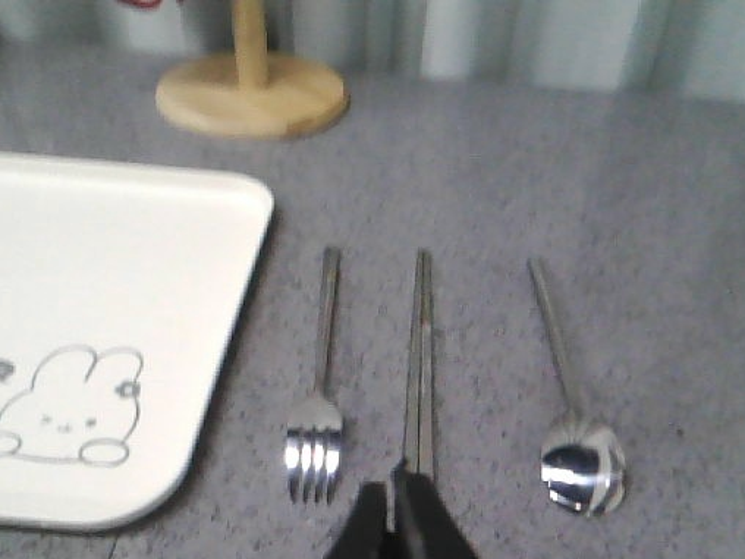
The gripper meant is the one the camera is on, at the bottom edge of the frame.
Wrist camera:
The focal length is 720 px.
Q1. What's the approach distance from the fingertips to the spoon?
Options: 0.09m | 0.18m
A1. 0.18m

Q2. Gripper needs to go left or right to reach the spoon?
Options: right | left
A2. right

